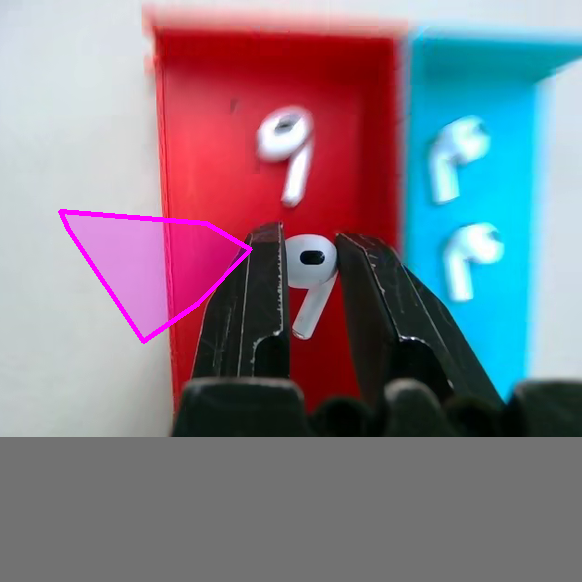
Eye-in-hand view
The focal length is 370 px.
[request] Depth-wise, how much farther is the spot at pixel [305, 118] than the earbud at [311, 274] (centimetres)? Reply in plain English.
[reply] It's 3.2 cm deeper.
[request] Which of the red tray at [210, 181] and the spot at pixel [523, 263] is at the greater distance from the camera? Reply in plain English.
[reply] Looks like the spot at pixel [523, 263].
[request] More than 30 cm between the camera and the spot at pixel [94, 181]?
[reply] no
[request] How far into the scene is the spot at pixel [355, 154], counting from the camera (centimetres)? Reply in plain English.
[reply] Roughly 13.4 cm from the viewpoint.
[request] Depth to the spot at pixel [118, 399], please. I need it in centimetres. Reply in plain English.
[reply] The camera is 13.5 cm from the spot at pixel [118, 399].
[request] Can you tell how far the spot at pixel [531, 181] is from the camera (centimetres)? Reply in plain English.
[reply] Approximately 14.8 cm.
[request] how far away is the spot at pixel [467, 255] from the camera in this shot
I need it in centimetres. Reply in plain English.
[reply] 13.9 cm or so.
